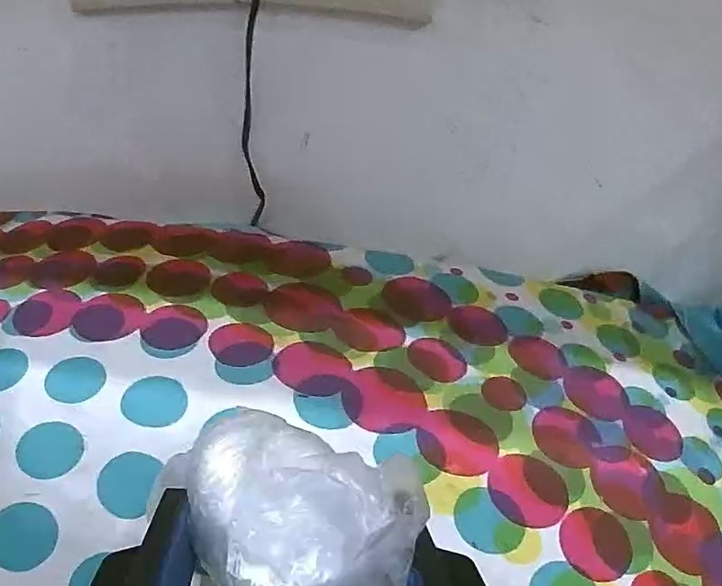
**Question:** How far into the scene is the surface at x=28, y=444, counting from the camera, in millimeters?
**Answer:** 157 millimeters.

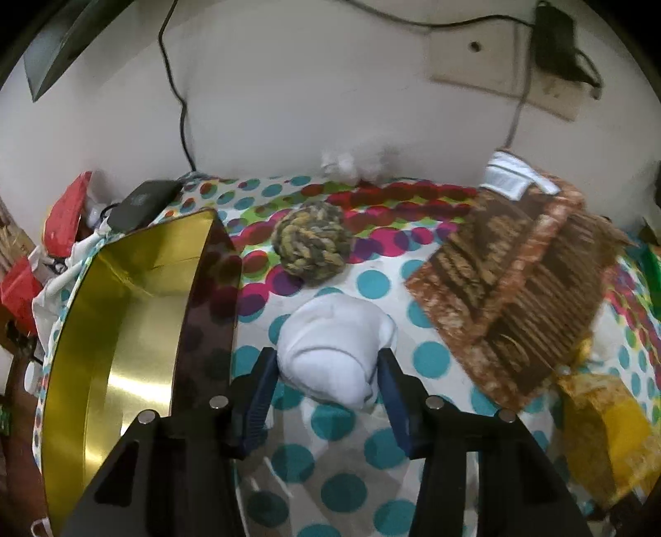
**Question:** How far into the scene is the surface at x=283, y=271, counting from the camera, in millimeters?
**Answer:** 195 millimeters.

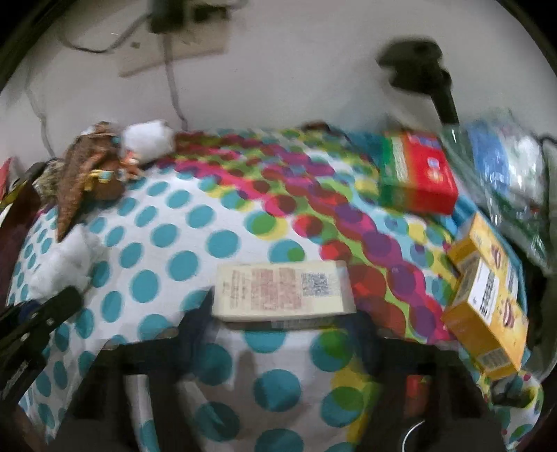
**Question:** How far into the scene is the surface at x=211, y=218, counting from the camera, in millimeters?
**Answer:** 163 millimeters.

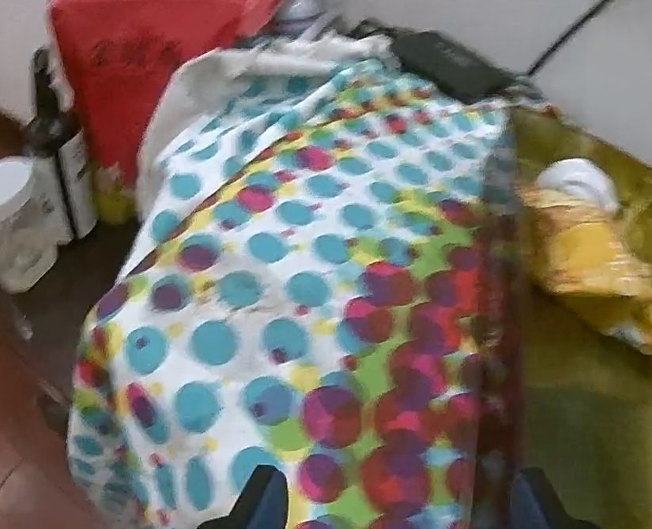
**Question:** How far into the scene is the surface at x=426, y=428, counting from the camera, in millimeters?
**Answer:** 214 millimeters.

